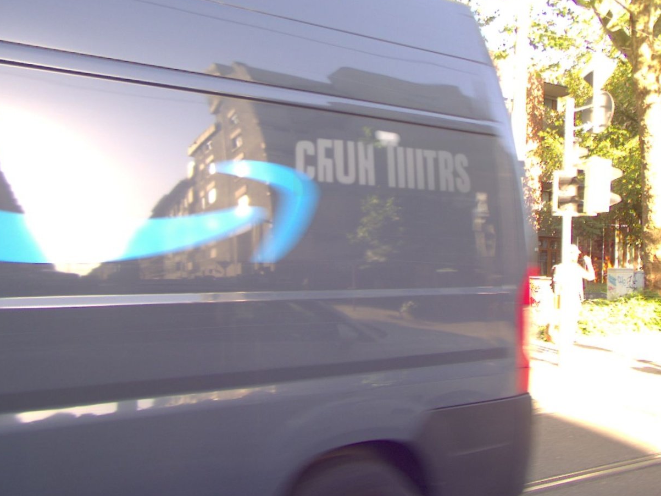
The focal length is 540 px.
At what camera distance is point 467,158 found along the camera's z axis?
7.62 ft

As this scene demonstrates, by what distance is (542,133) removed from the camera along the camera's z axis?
2579 millimetres

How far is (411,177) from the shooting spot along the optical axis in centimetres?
220

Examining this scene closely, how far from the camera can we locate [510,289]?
242cm

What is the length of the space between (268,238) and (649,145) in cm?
1325

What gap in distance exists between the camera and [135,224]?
171 cm

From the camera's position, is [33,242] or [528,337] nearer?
[33,242]

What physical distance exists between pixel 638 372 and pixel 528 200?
617cm

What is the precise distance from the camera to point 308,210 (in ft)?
6.39

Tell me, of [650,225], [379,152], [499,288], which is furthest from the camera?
[650,225]

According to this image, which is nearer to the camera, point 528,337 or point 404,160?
point 404,160

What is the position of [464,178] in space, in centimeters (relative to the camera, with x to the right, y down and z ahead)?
(57, -29, 230)

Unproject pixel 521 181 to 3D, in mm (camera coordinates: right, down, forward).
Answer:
(872, -290, 2446)

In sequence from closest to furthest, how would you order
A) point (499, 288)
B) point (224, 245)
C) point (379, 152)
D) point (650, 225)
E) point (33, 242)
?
point (33, 242), point (224, 245), point (379, 152), point (499, 288), point (650, 225)

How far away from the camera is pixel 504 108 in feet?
8.14

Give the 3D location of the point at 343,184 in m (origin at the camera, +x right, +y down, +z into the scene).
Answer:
(0.05, -0.23, 2.03)

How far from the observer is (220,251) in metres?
1.80

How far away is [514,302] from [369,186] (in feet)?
2.88

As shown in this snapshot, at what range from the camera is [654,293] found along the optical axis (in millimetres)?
12087

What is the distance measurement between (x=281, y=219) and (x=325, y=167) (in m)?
0.26

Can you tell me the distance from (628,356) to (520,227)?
7632 mm

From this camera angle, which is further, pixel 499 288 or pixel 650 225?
pixel 650 225

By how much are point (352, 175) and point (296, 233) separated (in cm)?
34
